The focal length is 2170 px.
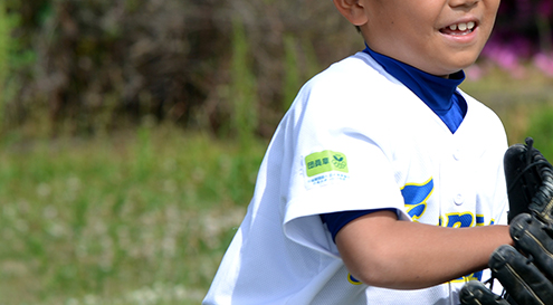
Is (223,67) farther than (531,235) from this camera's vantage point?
Yes

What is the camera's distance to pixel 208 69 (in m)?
16.1

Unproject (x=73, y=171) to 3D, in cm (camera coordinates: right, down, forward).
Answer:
(-138, 13, 1479)

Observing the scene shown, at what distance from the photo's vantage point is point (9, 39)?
15329mm

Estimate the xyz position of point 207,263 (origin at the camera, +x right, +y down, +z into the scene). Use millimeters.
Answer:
(-390, 623, 12244)

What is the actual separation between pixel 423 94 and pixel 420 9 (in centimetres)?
25

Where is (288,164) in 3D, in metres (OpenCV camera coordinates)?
(0.03, 0.03, 4.51)

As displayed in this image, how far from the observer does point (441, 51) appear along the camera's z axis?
15.1 ft

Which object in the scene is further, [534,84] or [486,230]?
[534,84]

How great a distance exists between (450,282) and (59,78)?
1135 centimetres

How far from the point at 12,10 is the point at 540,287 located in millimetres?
11592

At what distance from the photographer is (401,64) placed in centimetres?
469

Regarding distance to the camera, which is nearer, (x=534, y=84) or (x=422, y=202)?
(x=422, y=202)

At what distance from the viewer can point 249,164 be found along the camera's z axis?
47.7 feet

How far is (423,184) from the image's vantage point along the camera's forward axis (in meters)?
4.50

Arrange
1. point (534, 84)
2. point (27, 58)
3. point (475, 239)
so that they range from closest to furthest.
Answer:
point (475, 239), point (27, 58), point (534, 84)

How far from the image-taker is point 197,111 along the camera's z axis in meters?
16.5

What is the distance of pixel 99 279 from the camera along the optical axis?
39.1 ft

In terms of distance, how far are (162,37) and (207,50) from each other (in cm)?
66

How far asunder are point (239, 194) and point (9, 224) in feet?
5.20

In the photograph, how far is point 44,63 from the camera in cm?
1571

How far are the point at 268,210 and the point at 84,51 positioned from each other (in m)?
11.2

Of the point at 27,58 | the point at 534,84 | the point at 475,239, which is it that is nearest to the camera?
the point at 475,239
